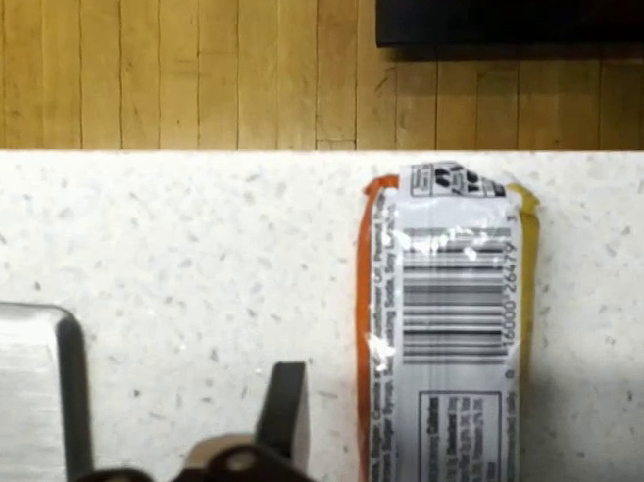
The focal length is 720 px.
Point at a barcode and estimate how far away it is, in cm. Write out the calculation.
Position in the image: (458, 272)
Edges: (458, 228), (458, 363)
Apparent span = 363 − 228 = 135 px
Physical span ≈ 3.1 cm
Distance = focal length × physical span / apparent span = 720 × 3.1 / 135 = 16.5 cm
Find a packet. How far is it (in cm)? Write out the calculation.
Position in the image: (449, 228)
Edges: (357, 349), (528, 361)
Apparent span = √((528 − 357)² + (361 − 349)²) = 171 px
Physical span ≈ 4.0 cm
Distance = focal length × physical span / apparent span = 720 × 4.0 / 171 = 16.8 cm
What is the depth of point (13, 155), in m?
0.195
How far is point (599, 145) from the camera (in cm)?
102.9
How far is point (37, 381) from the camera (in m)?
0.194
